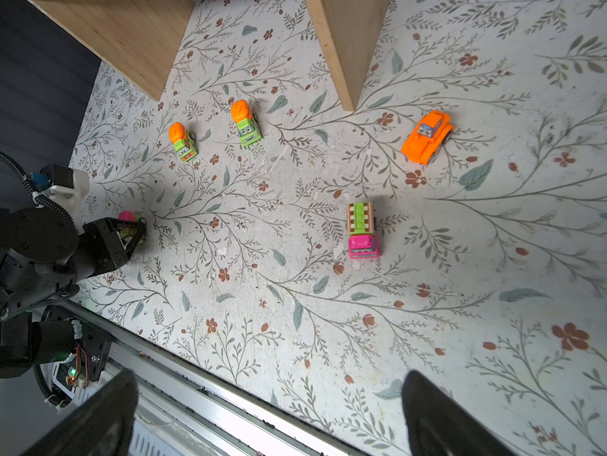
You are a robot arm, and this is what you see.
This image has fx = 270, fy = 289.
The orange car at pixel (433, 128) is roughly 28 mm across.
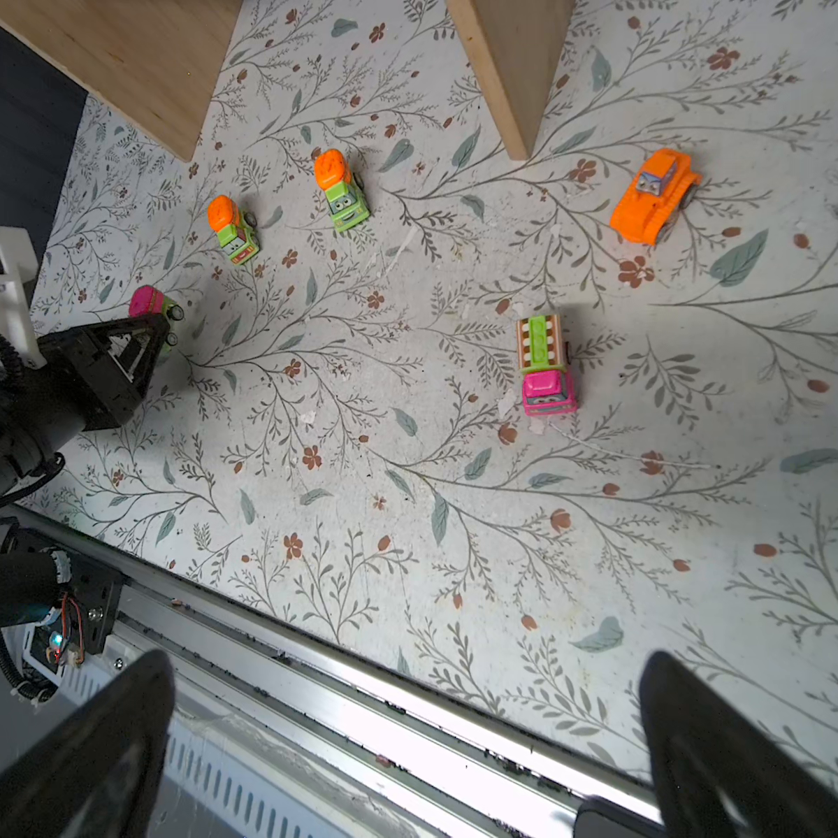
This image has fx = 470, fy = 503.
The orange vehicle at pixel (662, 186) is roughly 29 mm across.
